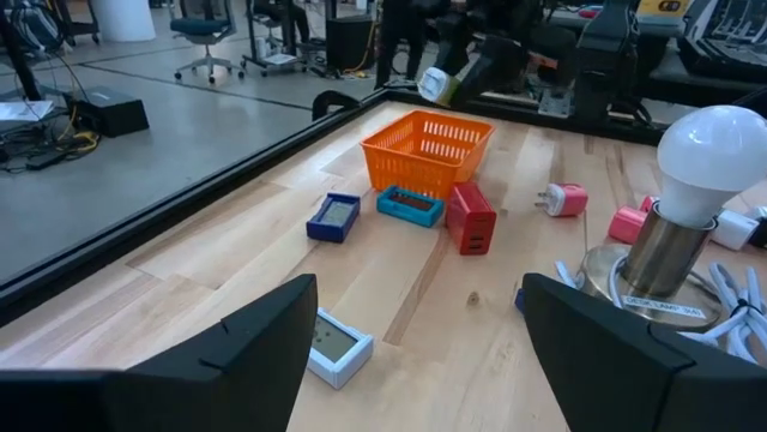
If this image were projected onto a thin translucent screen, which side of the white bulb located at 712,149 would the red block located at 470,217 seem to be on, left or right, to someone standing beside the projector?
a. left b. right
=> a. left
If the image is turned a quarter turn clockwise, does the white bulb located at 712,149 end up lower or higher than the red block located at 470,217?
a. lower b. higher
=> a. lower
